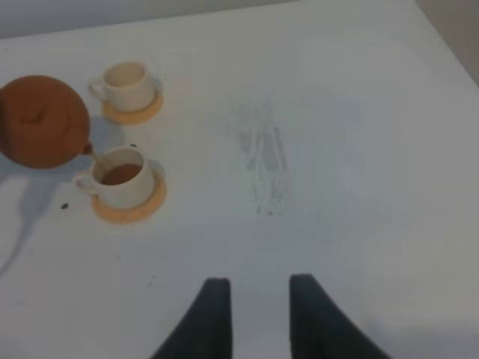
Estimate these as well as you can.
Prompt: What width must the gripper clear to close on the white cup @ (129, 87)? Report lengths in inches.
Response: 2.6 inches

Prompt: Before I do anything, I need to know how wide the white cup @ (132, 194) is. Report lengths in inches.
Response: 2.1 inches

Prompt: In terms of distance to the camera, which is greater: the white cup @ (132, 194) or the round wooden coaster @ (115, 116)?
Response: the round wooden coaster

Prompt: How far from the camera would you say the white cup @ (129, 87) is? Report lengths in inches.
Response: 19.3 inches

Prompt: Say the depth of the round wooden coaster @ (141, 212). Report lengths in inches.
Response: 16.6 inches

